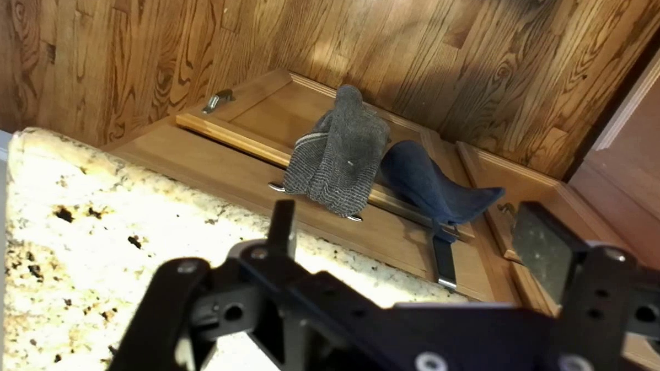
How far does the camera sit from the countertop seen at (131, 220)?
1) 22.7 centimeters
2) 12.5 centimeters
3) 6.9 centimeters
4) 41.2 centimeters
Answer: 4
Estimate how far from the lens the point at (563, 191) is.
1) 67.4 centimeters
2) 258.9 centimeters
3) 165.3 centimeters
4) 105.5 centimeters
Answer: 4
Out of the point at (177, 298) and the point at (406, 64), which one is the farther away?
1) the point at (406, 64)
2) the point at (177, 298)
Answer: 1
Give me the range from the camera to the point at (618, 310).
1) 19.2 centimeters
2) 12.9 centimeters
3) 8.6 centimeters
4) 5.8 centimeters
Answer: 3
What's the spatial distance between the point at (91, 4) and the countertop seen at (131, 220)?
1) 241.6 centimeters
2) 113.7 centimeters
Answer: 2
